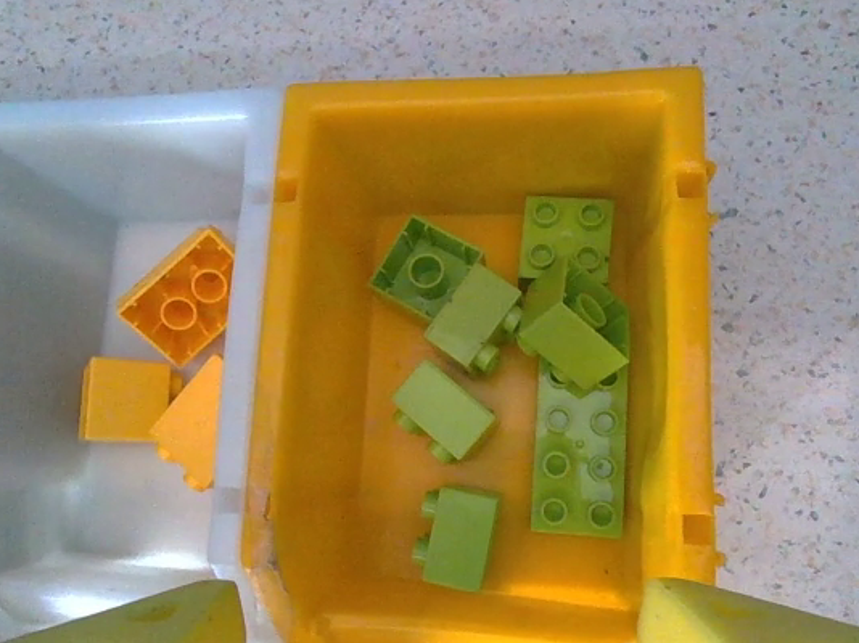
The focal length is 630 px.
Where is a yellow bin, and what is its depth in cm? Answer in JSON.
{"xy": [386, 151], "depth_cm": 20.2}
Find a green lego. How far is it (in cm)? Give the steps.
Position in the image: (451, 553)
Edges: (443, 586), (464, 488)
Size in pixels = sqrt((464 - 443)**2 + (586 - 488)**2) = 100 px
Physical size ~ 3.2 cm
Distance = focal length * physical size / size in pixels = 630 * 3.2 / 100 = 20.2 cm
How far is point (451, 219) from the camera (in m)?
0.250
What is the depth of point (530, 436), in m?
0.235
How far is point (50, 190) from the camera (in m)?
0.238
